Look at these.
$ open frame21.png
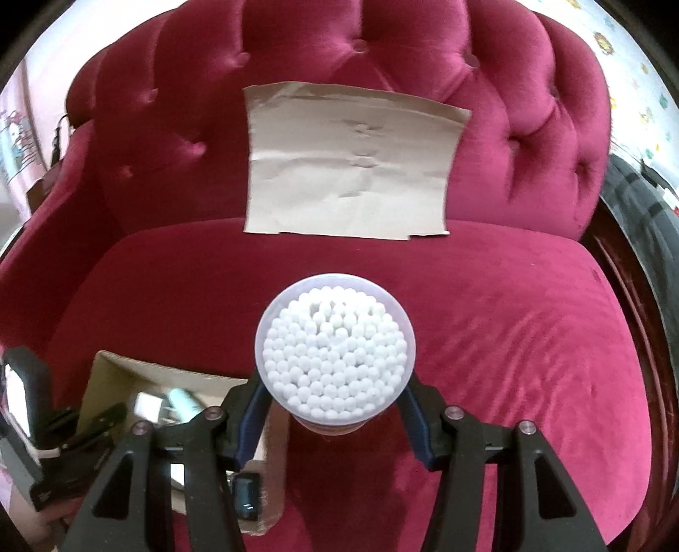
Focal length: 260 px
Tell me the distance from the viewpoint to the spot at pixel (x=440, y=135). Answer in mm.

293 millimetres.

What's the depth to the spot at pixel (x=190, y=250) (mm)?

366 millimetres.

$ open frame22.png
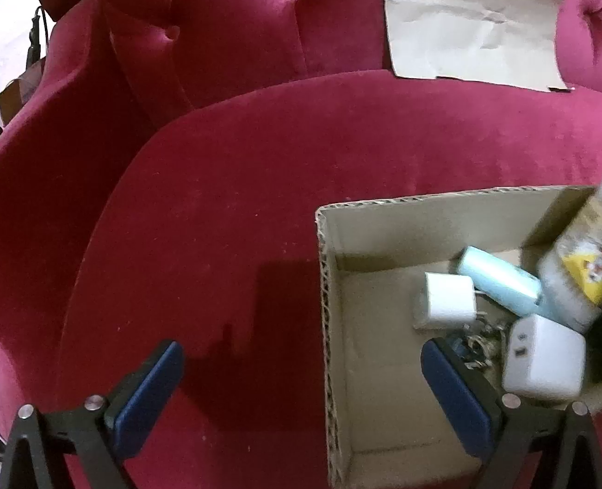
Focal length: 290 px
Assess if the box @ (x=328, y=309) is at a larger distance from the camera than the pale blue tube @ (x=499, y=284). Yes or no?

No.

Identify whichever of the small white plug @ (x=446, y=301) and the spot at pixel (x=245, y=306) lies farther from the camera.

The spot at pixel (x=245, y=306).

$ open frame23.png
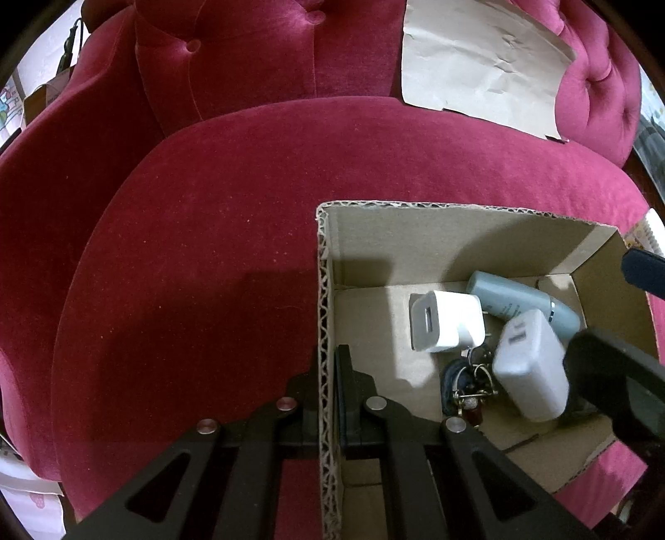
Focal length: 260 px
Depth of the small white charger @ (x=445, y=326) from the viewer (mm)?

103 millimetres.

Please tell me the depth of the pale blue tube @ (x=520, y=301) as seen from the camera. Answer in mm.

110 millimetres.

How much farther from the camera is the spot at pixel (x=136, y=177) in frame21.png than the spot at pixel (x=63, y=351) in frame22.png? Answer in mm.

166 millimetres.

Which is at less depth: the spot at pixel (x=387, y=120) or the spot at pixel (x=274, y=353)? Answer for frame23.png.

The spot at pixel (x=274, y=353).

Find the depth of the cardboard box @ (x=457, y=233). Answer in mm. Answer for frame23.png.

100 millimetres.

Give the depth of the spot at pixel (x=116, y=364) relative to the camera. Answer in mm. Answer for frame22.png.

180 millimetres.

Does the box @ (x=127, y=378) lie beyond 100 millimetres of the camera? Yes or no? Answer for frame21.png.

Yes.

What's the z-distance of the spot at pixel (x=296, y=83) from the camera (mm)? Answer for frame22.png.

338 millimetres.

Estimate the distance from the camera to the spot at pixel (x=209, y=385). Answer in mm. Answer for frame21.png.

196 millimetres.

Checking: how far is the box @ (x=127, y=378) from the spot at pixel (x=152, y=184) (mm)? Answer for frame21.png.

365 millimetres.

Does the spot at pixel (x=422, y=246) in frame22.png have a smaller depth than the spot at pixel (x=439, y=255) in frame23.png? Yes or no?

No.

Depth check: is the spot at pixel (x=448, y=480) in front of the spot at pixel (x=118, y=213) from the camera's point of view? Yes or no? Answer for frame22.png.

Yes.

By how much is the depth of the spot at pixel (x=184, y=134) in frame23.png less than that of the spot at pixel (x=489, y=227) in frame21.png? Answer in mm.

98 millimetres.

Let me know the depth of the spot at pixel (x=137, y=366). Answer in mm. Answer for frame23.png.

129 millimetres.

